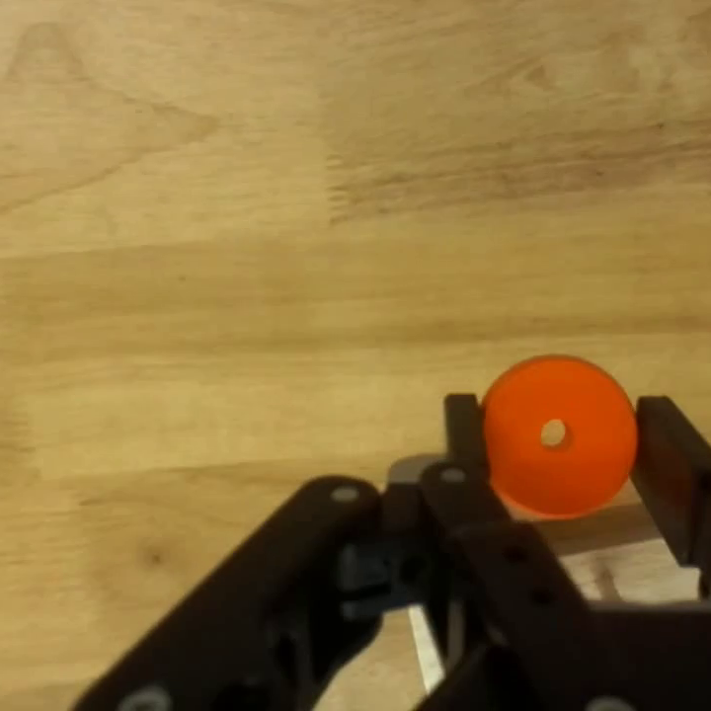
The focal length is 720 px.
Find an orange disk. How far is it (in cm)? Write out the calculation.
Position in the image: (591, 470)
Opposite edges: (559, 355), (559, 519)
Apparent size = 519 - 355 = 164 px
Actual size ≈ 3.8 cm
Distance = focal length × actual size / apparent size = 720 × 3.8 / 164 = 16.7 cm
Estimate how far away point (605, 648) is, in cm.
7.7
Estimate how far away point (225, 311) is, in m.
0.239
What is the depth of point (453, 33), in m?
0.227
